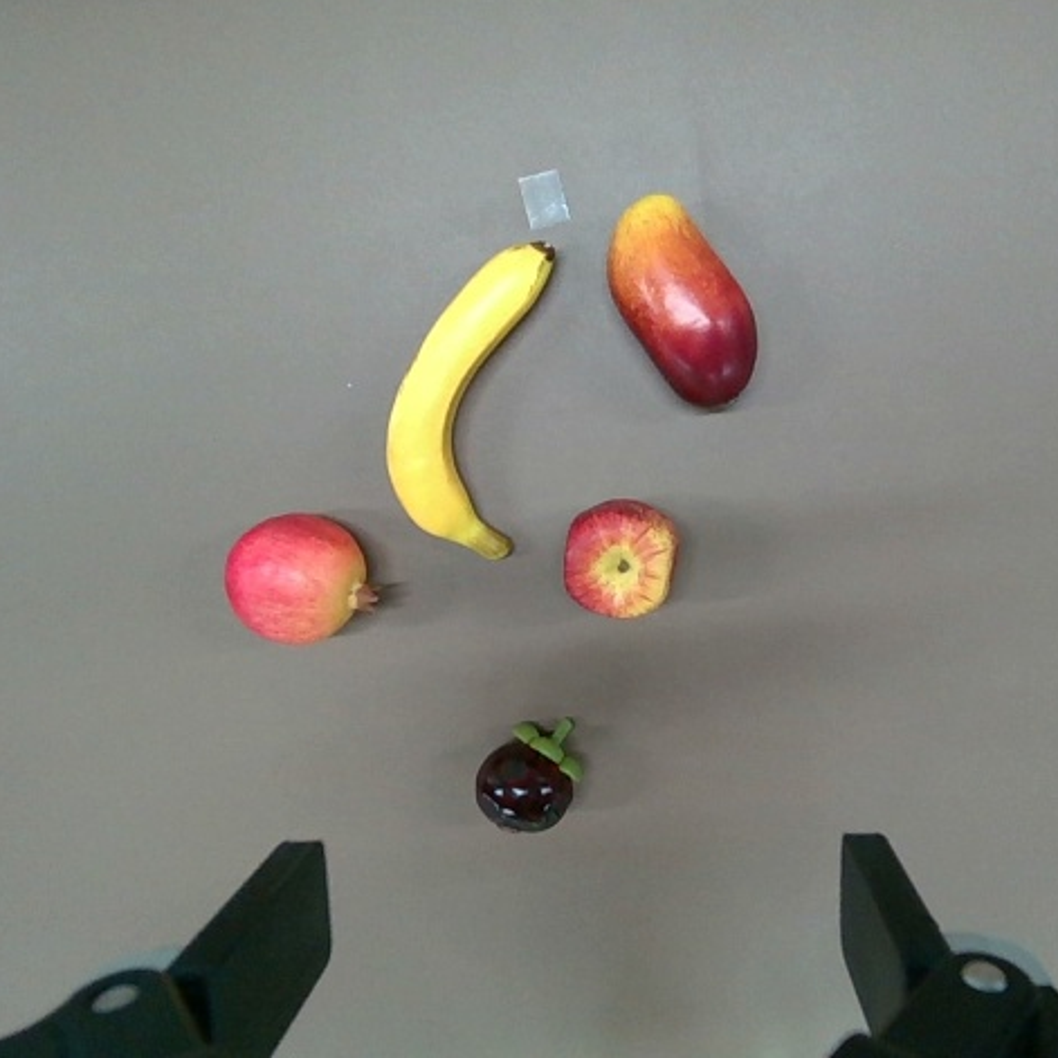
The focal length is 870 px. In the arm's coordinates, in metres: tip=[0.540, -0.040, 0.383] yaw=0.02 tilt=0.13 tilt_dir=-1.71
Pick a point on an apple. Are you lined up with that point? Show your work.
Apple: pixel (621, 560)
Where the gripper would land: (638, 510)
Gap right in the picture ≈ -0.011 m
Gap up in the picture ≈ -0.026 m
Picture right, in the arm's axes = (cos(yaw), sin(yaw)) = (cos(0.02), sin(0.02)) = (1.000, 0.020)
Picture up, in the arm's axes = (-sin(yaw), cos(yaw)) = (-0.020, 1.000)
Move = gap right * picture right + gap up * picture up = -0.011 * (1.000, 0.020) + (-0.026) * (-0.020, 1.000) = (-0.010, -0.026) m
Target = tip + move = (0.540, -0.040) + (-0.010, -0.026) = (0.530, -0.066) m
Length of the move = sqrt((-0.010)^2 + (-0.026)^2) = 0.028 m
Lined up (within 0.02 m)? 0.028 >= 0.02, so no
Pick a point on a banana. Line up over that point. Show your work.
Banana: pixel (423, 418)
Where the gripper would land: (638, 510)
Gap right in the picture ≈ -0.122 m
Gap up in the picture ≈ 0.053 m
Picture right, in the arm's axes = (cos(yaw), sin(yaw)) = (cos(0.02), sin(0.02)) = (1.000, 0.020)
Picture up, in the arm's axes = (-sin(yaw), cos(yaw)) = (-0.020, 1.000)
Move = gap right * picture right + gap up * picture up = -0.122 * (1.000, 0.020) + 0.053 * (-0.020, 1.000) = (-0.123, 0.051) m
Target = tip + move = (0.540, -0.040) + (-0.123, 0.051) = (0.417, 0.011) m
Length of the move = sqrt((-0.123)^2 + 0.051^2) = 0.133 m
Lined up to begin with (within 0.02 m)? 0.133 >= 0.02, so no
